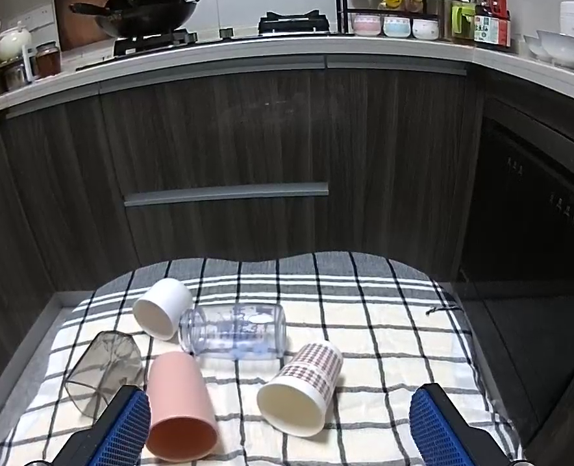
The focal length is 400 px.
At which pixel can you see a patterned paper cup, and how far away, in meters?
(301, 389), 0.350 meters

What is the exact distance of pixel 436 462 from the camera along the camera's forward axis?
0.090m

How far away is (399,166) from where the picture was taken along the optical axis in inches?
40.92

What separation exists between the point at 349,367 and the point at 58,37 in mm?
1676

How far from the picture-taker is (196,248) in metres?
1.181

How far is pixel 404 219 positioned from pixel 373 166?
7.36 inches

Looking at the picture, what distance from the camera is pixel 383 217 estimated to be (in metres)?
1.114

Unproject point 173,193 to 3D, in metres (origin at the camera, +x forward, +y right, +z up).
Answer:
(1.100, -0.321, 0.118)

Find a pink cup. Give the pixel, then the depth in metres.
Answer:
(179, 407), 0.333 metres

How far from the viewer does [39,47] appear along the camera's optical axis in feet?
4.094

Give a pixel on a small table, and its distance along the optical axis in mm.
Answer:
(338, 267), 639 mm

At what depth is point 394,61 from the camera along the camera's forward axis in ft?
2.957

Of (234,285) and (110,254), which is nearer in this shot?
(234,285)

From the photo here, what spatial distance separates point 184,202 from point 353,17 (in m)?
0.777

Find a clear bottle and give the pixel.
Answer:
[234, 332]

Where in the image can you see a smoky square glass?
[104, 371]

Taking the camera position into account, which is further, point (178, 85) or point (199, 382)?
point (178, 85)

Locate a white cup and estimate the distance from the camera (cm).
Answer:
(164, 306), 48.5 cm

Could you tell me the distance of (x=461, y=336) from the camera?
48.8 centimetres

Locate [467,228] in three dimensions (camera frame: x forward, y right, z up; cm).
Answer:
(108.5, 52.6, 2.3)

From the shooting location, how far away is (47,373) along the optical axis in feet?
1.492

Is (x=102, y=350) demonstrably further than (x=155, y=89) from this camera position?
No

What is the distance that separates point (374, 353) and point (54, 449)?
406 millimetres
